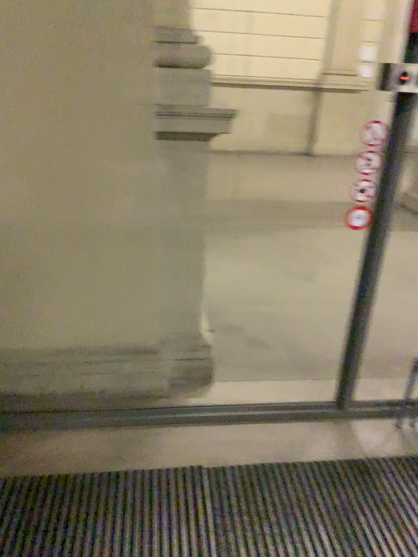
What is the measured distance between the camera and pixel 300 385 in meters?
2.39

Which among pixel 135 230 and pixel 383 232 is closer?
pixel 383 232

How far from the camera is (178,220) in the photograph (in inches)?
81.1

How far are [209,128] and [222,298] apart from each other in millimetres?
1586

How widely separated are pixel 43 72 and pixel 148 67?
0.38m

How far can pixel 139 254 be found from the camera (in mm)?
2041

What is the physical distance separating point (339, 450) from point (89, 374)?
1180 mm

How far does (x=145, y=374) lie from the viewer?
2.24 meters

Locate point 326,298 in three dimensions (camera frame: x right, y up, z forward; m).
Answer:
(0.85, -0.18, 3.32)

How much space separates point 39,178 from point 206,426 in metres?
1.27

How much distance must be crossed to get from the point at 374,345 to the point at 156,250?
4.91ft

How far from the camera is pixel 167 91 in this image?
1.81m

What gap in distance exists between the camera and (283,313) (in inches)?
122

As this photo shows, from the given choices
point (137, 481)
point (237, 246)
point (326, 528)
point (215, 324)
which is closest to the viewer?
point (326, 528)

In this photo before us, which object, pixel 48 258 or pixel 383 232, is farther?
pixel 48 258

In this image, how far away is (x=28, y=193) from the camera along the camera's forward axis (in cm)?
187

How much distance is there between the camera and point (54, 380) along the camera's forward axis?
2.18 m

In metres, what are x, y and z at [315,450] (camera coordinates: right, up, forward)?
(0.46, -0.76, 1.96)

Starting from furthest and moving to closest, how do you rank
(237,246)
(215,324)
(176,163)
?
(237,246) → (215,324) → (176,163)

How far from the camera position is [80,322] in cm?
213

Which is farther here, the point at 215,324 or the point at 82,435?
the point at 215,324

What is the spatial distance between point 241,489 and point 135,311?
2.92ft

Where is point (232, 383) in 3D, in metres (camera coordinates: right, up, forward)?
(0.13, -0.57, 2.37)
